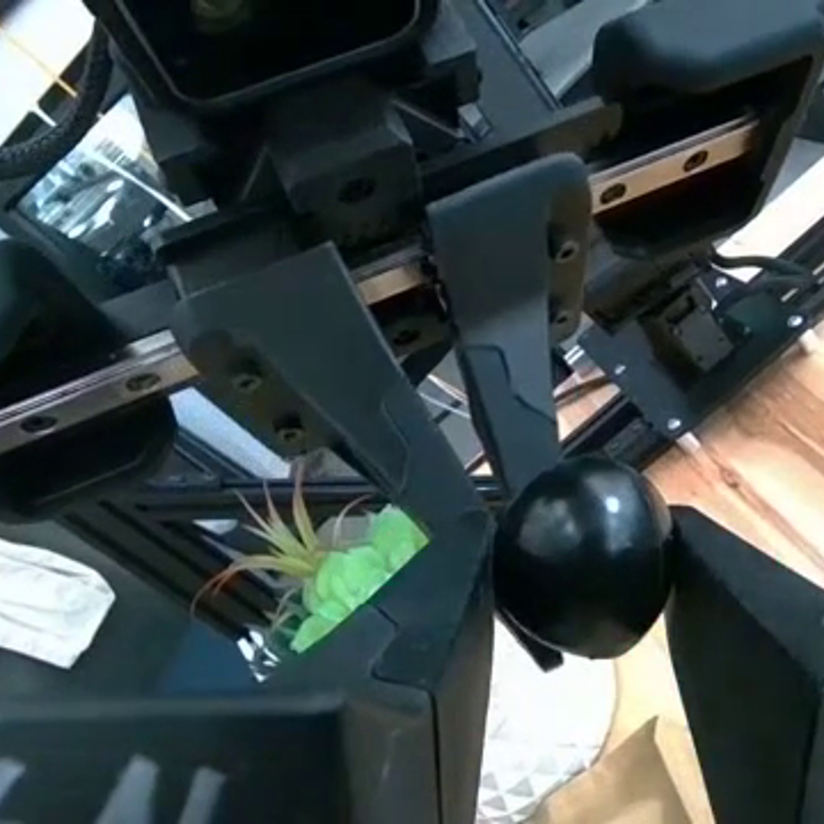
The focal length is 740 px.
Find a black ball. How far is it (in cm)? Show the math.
Location: (580, 561)
Opposite edges: (583, 458), (583, 655)
Size in pixels = 655 - 458 = 197 px
Real size ≈ 2.6 cm
Depth = focal length × real size / size in pixels = 740 × 2.6 / 197 = 9.8 cm
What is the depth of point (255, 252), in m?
0.131
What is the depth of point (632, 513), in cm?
9.6
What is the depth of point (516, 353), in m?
0.137
